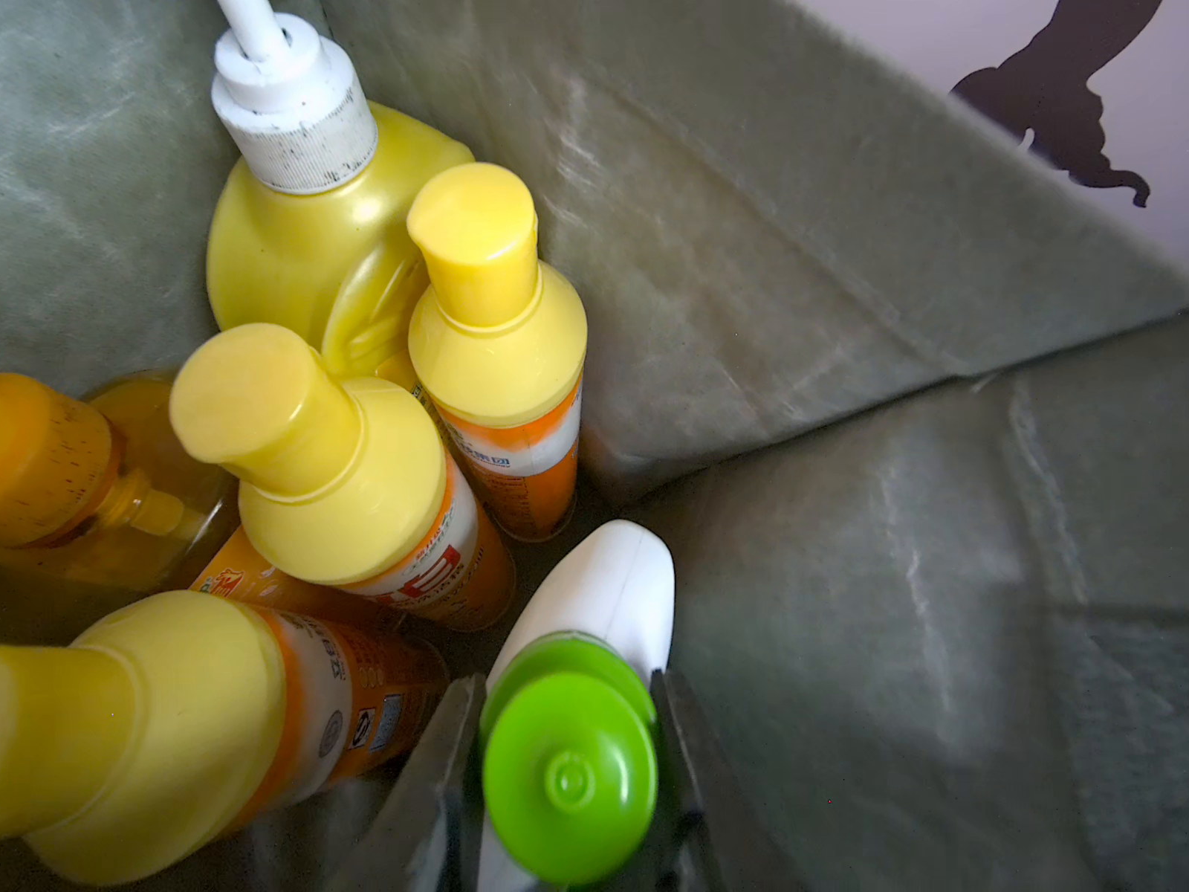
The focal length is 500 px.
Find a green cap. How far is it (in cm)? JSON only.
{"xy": [565, 722], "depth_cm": 7.1}
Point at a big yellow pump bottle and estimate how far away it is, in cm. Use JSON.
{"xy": [313, 258], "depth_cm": 14.8}
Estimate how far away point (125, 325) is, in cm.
15.6
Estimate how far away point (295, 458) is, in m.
0.10
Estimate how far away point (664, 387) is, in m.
0.16
